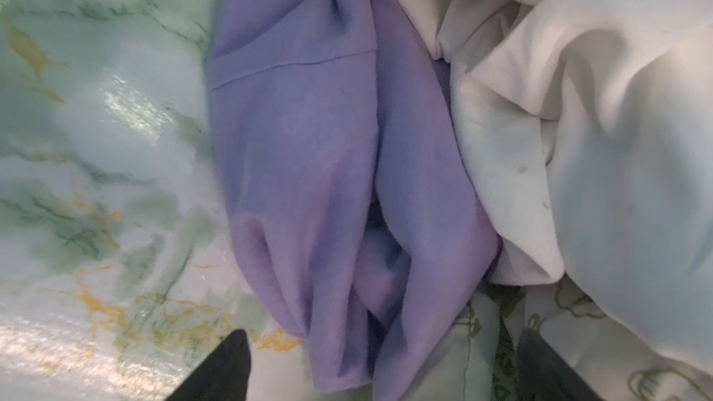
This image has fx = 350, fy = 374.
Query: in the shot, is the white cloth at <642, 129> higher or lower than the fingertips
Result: The white cloth at <642, 129> is higher in the shot.
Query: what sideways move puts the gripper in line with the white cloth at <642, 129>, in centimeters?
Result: Looks like 7.8 centimeters to the right.
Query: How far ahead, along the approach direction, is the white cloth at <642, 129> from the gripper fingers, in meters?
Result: Approximately 0.031 meters.
